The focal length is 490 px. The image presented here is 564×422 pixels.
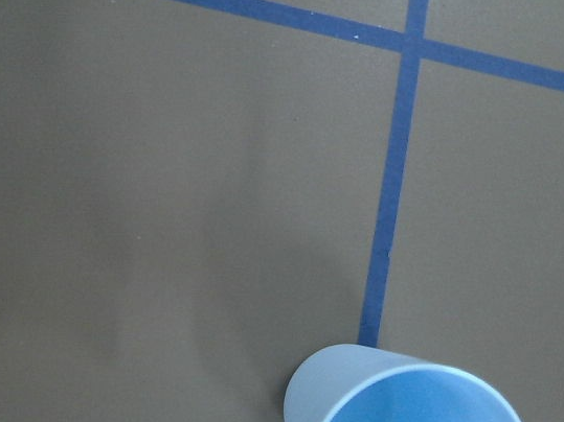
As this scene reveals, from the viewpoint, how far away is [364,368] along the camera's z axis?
0.179 meters

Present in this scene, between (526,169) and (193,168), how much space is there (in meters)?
0.168

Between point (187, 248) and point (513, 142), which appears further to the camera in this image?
point (513, 142)

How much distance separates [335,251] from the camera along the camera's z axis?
231 millimetres

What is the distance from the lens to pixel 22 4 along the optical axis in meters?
0.212

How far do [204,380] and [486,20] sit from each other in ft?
0.735

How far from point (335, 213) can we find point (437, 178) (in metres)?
0.055

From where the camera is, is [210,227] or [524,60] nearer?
[210,227]

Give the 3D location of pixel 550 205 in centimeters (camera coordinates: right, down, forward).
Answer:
(13.8, -0.3, 25.1)

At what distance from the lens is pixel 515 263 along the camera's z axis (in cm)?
24.6

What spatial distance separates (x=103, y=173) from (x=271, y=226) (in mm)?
79

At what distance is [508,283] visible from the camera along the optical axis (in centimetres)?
24.5

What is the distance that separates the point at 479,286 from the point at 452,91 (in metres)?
0.098

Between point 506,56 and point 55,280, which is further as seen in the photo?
point 506,56

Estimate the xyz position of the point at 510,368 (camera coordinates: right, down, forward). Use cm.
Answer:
(11.5, 7.9, 24.3)

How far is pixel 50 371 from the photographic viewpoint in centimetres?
20.6

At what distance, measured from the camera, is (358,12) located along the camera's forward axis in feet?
0.780

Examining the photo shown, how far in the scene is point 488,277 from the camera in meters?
0.243

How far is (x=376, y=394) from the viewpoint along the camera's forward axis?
0.226 meters

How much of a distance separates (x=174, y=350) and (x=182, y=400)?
0.075ft

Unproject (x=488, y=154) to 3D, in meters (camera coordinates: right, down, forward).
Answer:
(0.103, -0.029, 0.246)
